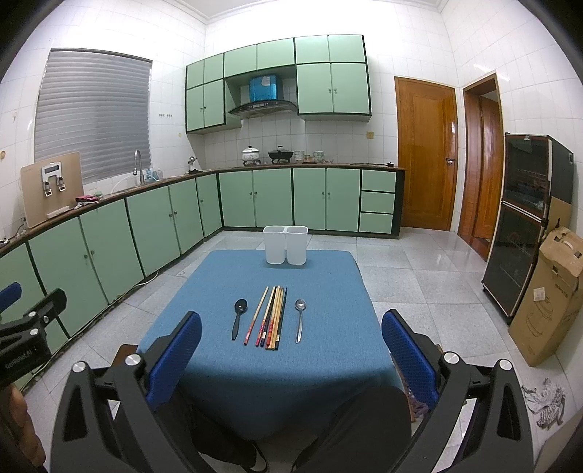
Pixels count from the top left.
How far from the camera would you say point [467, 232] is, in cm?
Depth: 237.1 cm.

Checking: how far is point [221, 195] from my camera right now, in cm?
263.6 cm, roughly.

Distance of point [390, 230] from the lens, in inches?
I'd estimate 90.7 in.

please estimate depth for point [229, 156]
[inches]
The depth is 116.5 in.

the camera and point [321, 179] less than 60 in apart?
No.

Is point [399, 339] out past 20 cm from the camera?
No.

